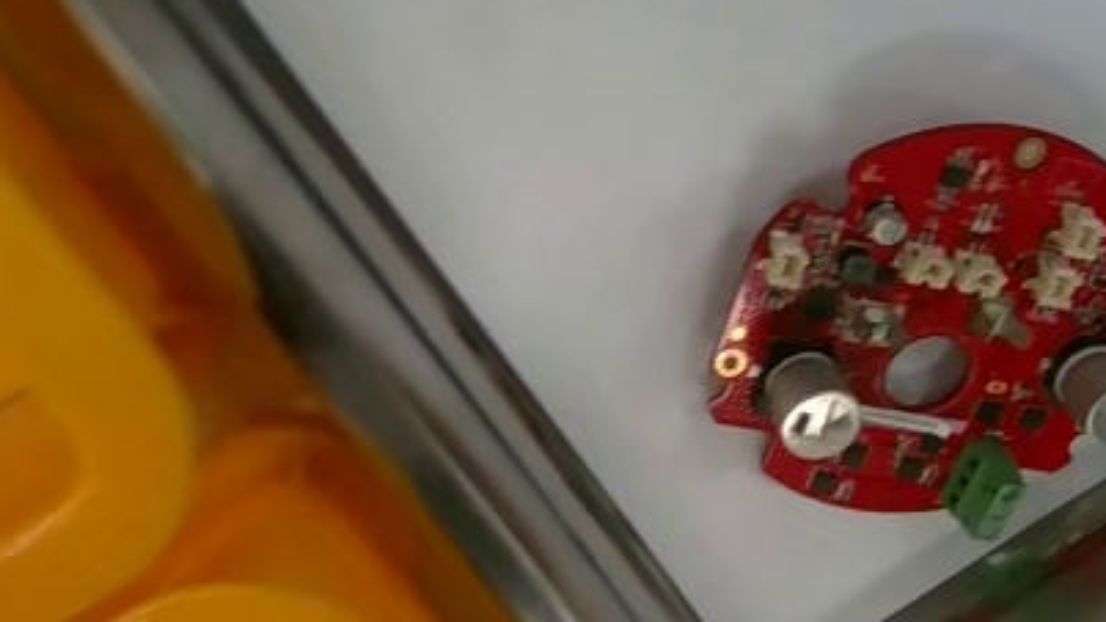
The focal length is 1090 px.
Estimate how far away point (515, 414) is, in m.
0.217
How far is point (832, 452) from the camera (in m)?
0.210
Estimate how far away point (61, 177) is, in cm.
18.0
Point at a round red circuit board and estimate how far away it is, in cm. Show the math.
Pixel: (1013, 254)
Edges: (806, 494), (1063, 140)
Apparent size = sqrt((1063 - 806)**2 + (494 - 140)**2) = 437 px
True size ~ 9.0 cm
Depth = focal length * true size / apparent size = 1090 * 9.0 / 437 = 22.4 cm
